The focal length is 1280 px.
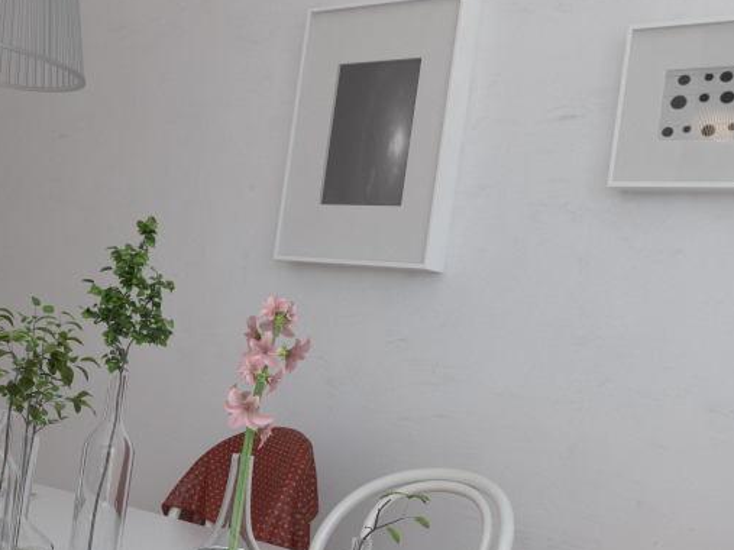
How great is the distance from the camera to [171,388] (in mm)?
2940

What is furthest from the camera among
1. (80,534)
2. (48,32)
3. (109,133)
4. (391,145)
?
(109,133)

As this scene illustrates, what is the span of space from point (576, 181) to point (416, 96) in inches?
15.8

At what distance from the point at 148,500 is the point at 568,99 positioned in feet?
4.45

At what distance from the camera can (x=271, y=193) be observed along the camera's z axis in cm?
280

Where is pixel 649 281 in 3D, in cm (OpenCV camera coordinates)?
(47, 1, 209)

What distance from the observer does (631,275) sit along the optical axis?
212 cm

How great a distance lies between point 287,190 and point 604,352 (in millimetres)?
846

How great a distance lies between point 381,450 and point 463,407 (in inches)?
8.6

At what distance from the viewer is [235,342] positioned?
2808 millimetres

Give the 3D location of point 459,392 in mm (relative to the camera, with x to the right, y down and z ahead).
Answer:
(170, 216, 2341)

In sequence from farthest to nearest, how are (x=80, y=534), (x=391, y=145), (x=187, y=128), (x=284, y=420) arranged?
1. (x=187, y=128)
2. (x=284, y=420)
3. (x=391, y=145)
4. (x=80, y=534)

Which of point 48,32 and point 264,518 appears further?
point 264,518

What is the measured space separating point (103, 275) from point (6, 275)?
1.45 ft

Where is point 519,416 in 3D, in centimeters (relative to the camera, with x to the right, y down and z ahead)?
(27, 25, 224)

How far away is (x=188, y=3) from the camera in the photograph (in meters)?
3.11

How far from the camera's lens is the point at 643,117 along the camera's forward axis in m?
2.10

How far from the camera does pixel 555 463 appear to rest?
2.17 meters

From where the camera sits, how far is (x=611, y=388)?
83.1 inches

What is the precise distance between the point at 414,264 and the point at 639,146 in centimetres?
51

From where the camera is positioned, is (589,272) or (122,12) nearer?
(589,272)

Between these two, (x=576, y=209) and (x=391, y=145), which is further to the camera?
(x=391, y=145)

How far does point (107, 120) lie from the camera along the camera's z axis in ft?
10.7
